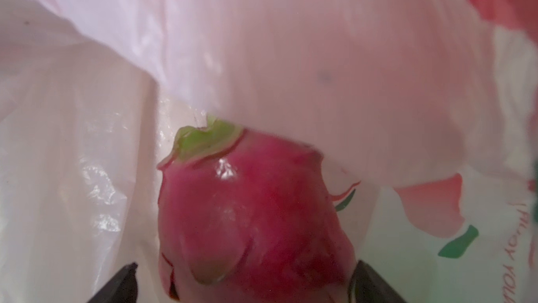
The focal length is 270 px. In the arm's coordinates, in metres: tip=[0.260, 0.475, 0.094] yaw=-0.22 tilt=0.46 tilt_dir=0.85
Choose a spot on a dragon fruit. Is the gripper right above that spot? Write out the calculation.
Dragon fruit: pixel (257, 259)
Where the gripper would land: (244, 277)
Error right in the picture ~ 0.003 m
Error up in the picture ~ 0.009 m
Picture right, in the arm's axes = (cos(yaw), sin(yaw)) = (cos(-0.22), sin(-0.22)) = (0.976, -0.218)
Picture up, in the arm's axes = (-sin(yaw), cos(yaw)) = (0.218, 0.976)
Move = error right * picture right + error up * picture up = 0.003 * (0.976, -0.218) + 0.009 * (0.218, 0.976) = (0.005, 0.008) m
New position = tip + move = (0.260, 0.475) + (0.005, 0.008) = (0.265, 0.483) m
Distance to move = sqrt(0.005**2 + 0.008**2) = 0.009 m
Lined up (within 0.02 m)? 0.009 < 0.02, so yes
